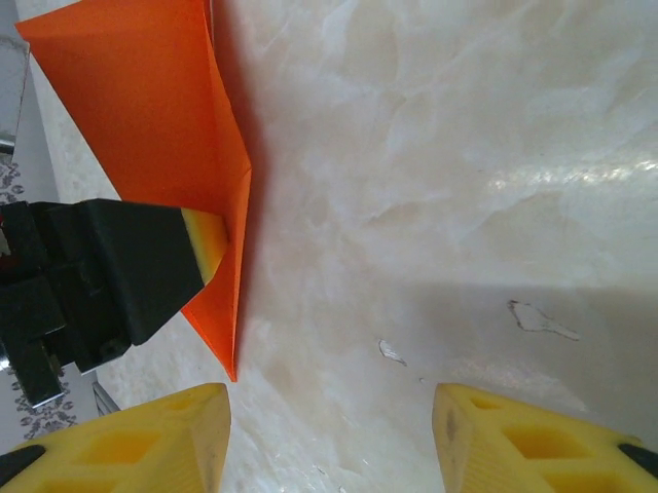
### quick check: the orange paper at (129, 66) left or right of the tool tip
left

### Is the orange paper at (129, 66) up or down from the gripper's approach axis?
up

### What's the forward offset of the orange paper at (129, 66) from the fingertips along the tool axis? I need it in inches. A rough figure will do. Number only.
5

